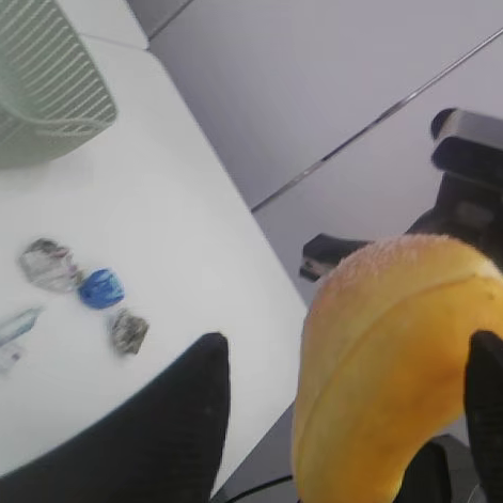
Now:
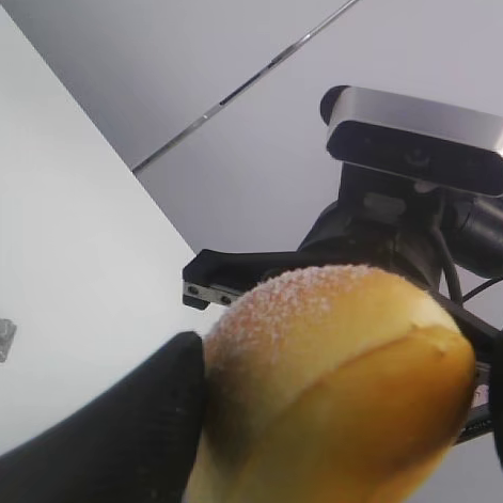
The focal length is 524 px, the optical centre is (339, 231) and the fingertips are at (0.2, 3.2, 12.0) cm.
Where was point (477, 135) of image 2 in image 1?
out of view
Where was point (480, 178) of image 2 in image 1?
out of view
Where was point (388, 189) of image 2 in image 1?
[479, 199]
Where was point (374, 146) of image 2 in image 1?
[471, 160]
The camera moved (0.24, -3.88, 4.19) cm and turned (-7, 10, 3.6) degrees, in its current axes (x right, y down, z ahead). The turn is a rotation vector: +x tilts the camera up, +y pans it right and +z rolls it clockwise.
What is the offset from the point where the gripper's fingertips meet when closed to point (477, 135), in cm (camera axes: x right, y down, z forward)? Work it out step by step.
Match in image 1: out of view, so can't triangulate
Depth ≈ 22.0 cm
Right of the camera = (x − centre x) × depth ÷ focal length = (477 − 339) × 22.0 ÷ 524 = 5.8 cm
Down from the camera = (y − centre y) × depth ÷ focal length = (135 − 231) × 22.0 ÷ 524 = -4.0 cm
Offset = (right, down, depth) − fingertips = (5.8, -4.0, 22.0) − (0.2, 3.2, 12.0) = (5.6, -7.2, 10.0) cm
Would the fingertips close on that exact spot? no
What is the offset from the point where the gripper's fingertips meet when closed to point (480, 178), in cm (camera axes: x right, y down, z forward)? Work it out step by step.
Match in image 1: out of view, so can't triangulate
Depth ≈ 23.1 cm
Right of the camera = (x − centre x) × depth ÷ focal length = (480 − 339) × 23.1 ÷ 524 = 6.2 cm
Down from the camera = (y − centre y) × depth ÷ focal length = (178 − 231) × 23.1 ÷ 524 = -2.3 cm
Offset = (right, down, depth) − fingertips = (6.2, -2.3, 23.1) − (0.2, 3.2, 12.0) = (6.0, -5.5, 11.1) cm
Would the fingertips close on that exact spot? no
